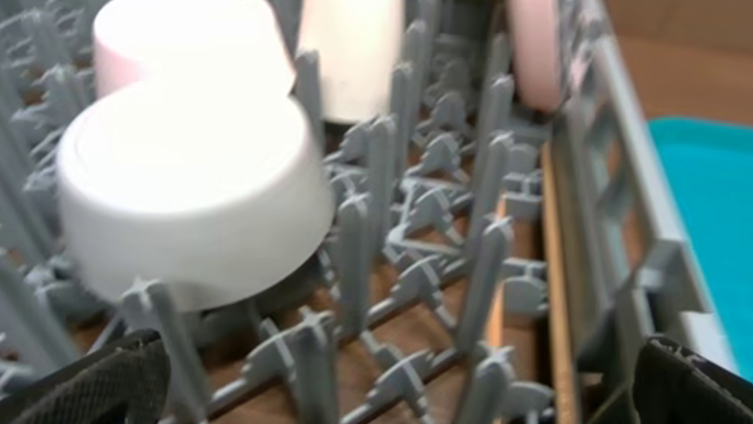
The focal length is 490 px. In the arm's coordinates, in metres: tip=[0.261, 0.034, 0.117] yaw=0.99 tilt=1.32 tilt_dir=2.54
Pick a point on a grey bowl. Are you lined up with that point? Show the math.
Grey bowl: at (194, 199)
Going straight down, the gripper lands: below the picture
Offset right in the picture ≈ -0.070 m
Offset up in the picture ≈ 0.074 m
Picture right, in the arm's axes = (cos(yaw), sin(yaw)) = (cos(0.99), sin(0.99)) = (0.549, 0.836)
Picture up, in the arm's axes = (-sin(yaw), cos(yaw)) = (-0.836, 0.549)
Move = offset right · picture right + offset up · picture up = -0.070 · (0.549, 0.836) + 0.074 · (-0.836, 0.549) = (-0.100, -0.018) m
Goal = tip + move = (0.261, 0.034) + (-0.100, -0.018) = (0.161, 0.016) m
Distance to move = √((-0.100)² + (-0.018)²) = 0.102 m
Lined up (within 0.02 m)? 0.102 ≥ 0.02, so no
